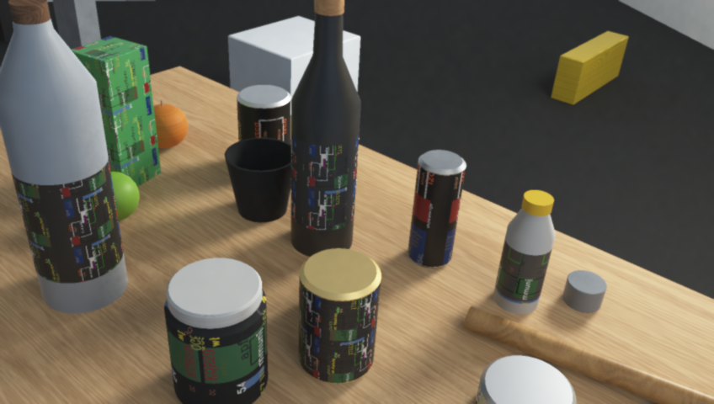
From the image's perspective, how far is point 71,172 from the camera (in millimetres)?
626

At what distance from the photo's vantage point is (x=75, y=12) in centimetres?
233.2

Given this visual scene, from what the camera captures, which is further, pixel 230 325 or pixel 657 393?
pixel 657 393

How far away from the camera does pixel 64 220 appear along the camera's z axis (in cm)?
64.6

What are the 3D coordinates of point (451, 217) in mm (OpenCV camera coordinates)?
(107, 18, 767)

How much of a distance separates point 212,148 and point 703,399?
720 mm

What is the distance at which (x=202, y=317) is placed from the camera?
54.2cm

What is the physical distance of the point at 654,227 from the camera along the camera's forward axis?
220.7 centimetres

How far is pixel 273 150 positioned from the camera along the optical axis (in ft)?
2.916

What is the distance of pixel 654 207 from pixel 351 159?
186.3 centimetres

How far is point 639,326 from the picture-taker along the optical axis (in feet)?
2.413

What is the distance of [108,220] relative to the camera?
0.681m

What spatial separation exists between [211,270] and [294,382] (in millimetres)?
139

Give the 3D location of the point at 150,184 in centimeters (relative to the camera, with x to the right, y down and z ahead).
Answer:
(-28.2, -2.4, 92.9)

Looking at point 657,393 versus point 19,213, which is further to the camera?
point 19,213

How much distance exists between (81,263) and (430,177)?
14.57 inches

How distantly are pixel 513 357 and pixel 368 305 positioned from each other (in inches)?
5.93

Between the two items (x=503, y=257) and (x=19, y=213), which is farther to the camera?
(x=19, y=213)

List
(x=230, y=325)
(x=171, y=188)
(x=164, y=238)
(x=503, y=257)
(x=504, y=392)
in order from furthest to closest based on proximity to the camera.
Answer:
(x=171, y=188)
(x=164, y=238)
(x=503, y=257)
(x=504, y=392)
(x=230, y=325)

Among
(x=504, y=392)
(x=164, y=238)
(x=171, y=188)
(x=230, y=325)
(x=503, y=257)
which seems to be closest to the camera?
(x=230, y=325)

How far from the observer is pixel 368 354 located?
639 millimetres

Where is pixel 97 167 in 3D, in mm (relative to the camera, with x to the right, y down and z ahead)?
(-247, -33, 646)

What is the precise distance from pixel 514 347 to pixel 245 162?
0.414 m
